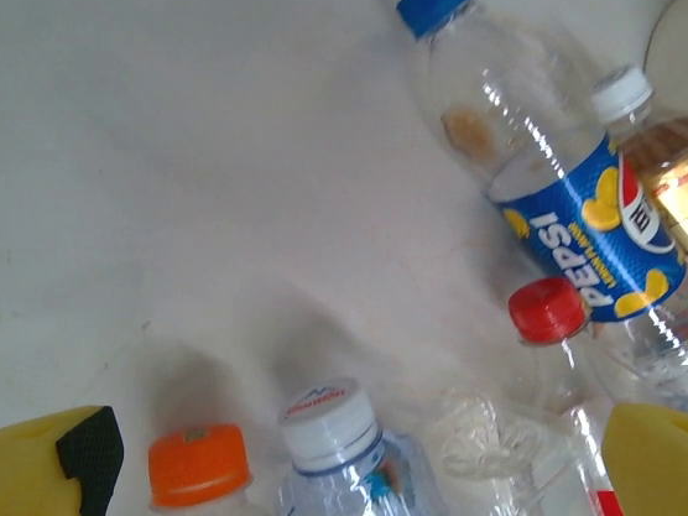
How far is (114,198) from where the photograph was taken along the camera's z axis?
16.9cm

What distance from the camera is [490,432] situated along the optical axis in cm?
23.3

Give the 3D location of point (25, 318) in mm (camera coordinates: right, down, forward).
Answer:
(-101, 19, 155)

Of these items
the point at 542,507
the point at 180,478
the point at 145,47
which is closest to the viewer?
the point at 180,478

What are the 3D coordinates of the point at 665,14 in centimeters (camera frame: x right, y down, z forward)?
(22.2, -16.9, 32.6)

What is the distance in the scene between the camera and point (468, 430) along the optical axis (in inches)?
8.96

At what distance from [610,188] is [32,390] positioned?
223 millimetres

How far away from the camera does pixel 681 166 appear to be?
0.765ft

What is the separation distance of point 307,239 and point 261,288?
0.091 feet

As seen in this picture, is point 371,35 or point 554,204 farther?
point 371,35

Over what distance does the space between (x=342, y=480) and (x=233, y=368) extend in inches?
2.21

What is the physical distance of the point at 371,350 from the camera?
208 mm

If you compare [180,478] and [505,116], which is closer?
[180,478]

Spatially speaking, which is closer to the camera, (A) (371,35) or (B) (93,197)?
(B) (93,197)

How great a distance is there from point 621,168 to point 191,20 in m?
0.184

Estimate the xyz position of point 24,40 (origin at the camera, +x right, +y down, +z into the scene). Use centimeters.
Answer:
(-10.6, -7.2, 16.0)

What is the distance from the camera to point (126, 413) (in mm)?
166

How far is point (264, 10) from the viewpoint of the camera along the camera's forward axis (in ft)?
0.650

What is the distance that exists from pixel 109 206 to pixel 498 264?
0.580 ft

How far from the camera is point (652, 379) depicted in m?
0.226

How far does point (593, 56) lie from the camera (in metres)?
0.290

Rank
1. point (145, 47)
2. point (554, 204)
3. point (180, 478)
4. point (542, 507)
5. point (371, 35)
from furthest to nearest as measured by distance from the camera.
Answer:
point (542, 507), point (371, 35), point (554, 204), point (145, 47), point (180, 478)

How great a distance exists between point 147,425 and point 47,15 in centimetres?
14.4
